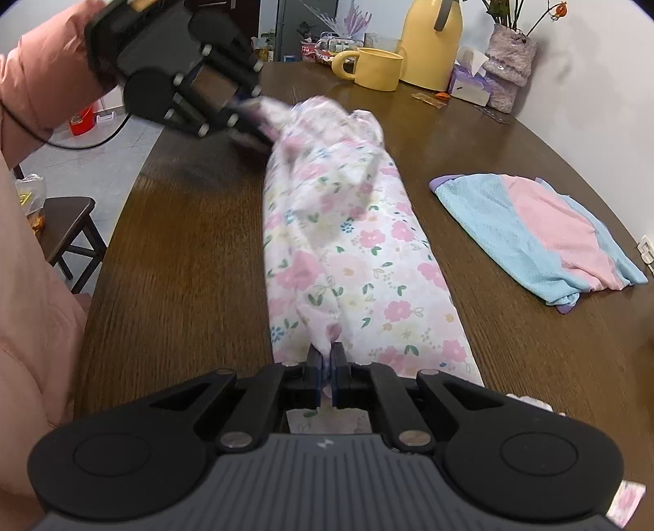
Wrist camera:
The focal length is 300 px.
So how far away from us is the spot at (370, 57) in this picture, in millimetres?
471mm
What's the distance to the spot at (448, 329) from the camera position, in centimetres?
15.3cm
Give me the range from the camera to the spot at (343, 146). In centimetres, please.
22.0cm
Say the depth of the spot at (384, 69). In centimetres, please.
48.3cm
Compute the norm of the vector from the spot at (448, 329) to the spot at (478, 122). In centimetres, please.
54.7cm
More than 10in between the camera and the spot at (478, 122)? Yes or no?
yes
